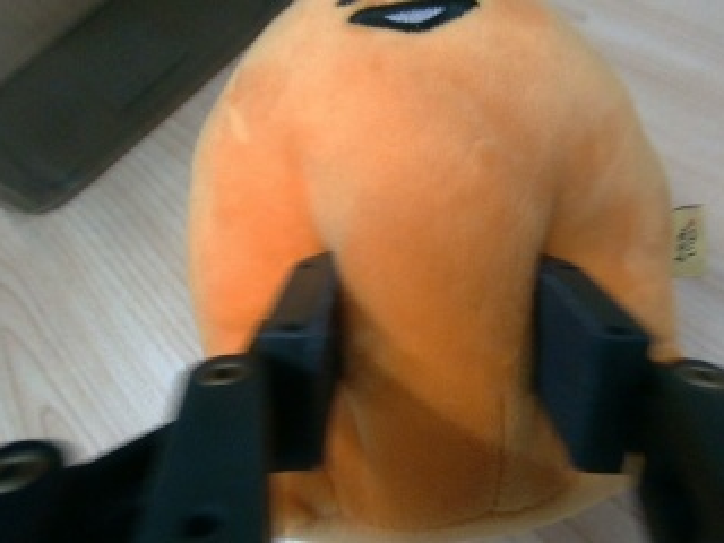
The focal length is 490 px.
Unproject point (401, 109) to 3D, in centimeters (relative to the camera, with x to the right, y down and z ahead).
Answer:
(0.8, -3.1, 9.4)

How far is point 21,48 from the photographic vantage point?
1.049 feet

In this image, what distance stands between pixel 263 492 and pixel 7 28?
0.407m

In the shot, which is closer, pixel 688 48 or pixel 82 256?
pixel 688 48

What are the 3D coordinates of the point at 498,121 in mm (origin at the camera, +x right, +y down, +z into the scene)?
(27, -29, 95)

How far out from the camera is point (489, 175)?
92 millimetres

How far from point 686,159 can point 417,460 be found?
16.1 centimetres

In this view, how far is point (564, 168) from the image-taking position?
3.95 inches

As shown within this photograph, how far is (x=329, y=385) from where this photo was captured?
0.081 meters

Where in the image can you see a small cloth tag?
(686, 240)

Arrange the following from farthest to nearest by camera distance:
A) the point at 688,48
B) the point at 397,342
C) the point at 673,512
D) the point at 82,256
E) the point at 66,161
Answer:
the point at 66,161, the point at 82,256, the point at 688,48, the point at 397,342, the point at 673,512

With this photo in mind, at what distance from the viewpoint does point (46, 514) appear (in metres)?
0.052

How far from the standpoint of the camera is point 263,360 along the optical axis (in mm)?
72

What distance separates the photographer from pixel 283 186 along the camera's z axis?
10.5 centimetres

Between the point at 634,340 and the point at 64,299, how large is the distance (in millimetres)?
231

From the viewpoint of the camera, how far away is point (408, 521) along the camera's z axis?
94 millimetres

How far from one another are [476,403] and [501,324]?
16 mm

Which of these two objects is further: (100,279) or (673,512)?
(100,279)
